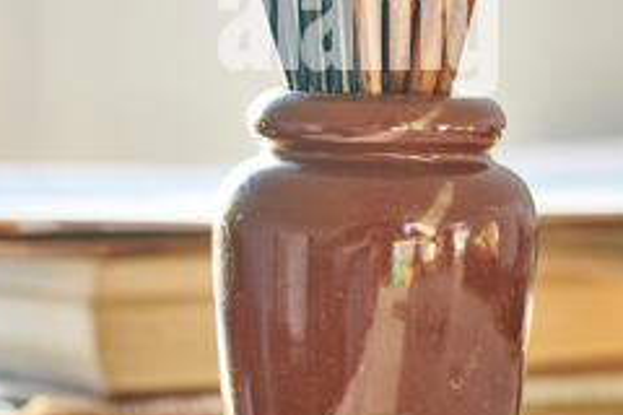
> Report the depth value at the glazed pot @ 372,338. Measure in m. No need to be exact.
0.55 metres
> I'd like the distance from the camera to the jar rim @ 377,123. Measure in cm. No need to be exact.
56 centimetres
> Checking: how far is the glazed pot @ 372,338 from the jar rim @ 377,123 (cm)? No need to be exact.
5 centimetres
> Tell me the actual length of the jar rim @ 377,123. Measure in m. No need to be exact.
0.06 metres
